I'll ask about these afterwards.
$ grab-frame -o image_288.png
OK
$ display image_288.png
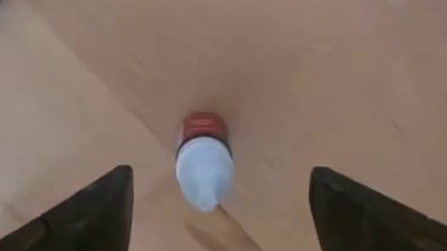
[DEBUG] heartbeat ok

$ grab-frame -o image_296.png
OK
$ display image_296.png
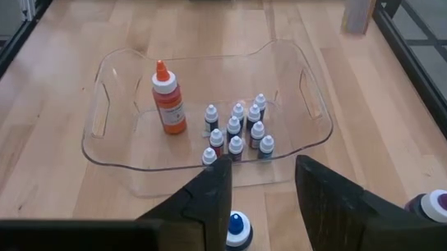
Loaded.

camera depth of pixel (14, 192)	34.2 centimetres
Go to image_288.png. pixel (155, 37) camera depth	14.2 centimetres
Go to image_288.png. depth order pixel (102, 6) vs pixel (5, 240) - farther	pixel (102, 6)
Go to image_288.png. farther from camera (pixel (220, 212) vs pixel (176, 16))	pixel (220, 212)
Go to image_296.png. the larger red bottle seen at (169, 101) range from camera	33.8 centimetres
